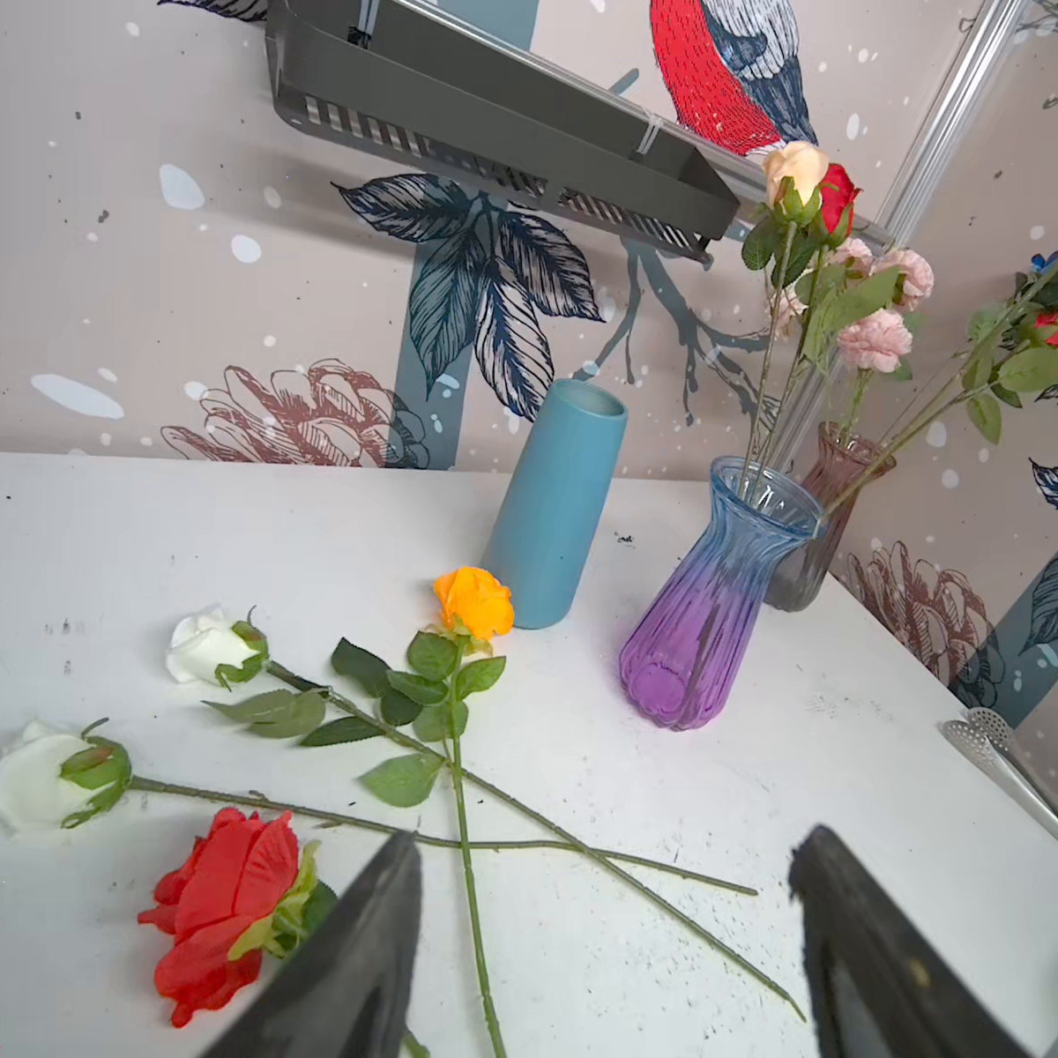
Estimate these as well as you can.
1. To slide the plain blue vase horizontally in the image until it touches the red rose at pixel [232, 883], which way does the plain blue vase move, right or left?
Left
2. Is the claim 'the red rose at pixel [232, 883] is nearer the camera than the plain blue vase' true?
Yes
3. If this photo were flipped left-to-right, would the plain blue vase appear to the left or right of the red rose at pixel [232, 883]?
Left
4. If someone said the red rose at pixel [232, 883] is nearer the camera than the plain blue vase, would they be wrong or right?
Right
